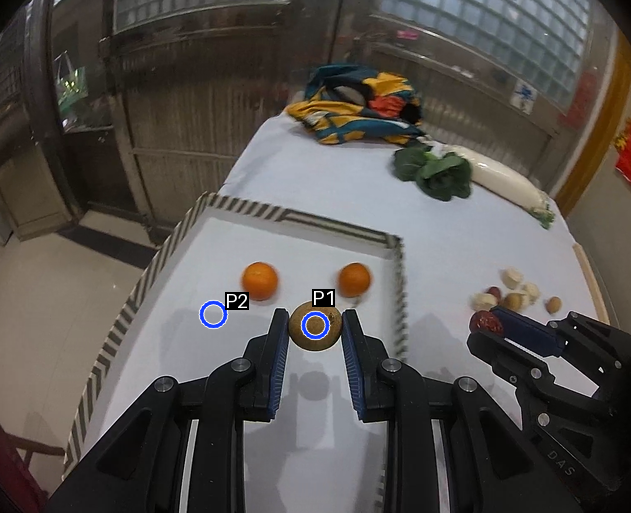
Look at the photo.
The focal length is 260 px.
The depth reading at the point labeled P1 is 11 cm.
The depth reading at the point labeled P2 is 21 cm.
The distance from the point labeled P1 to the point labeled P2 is 14 cm.
